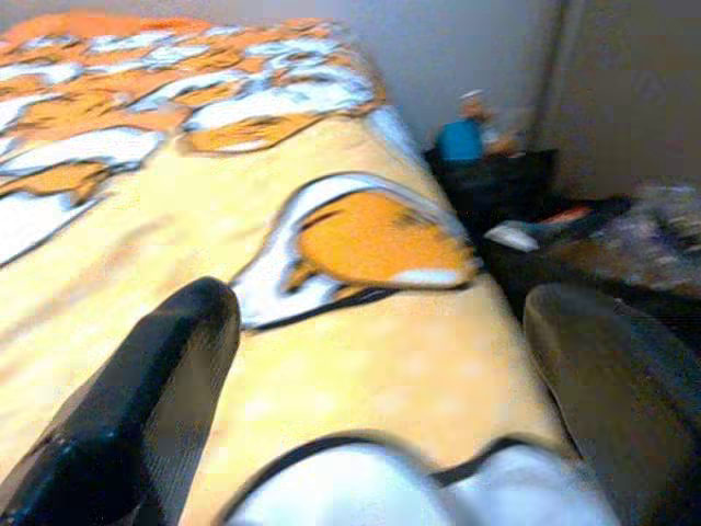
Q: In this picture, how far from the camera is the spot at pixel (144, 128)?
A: 47.6 cm
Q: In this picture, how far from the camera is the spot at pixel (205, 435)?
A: 8.3 cm
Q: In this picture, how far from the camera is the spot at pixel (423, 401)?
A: 21.0 cm
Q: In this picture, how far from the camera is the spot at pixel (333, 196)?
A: 33.5 cm
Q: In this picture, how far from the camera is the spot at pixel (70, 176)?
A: 37.9 cm
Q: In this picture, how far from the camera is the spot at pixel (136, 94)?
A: 60.6 cm
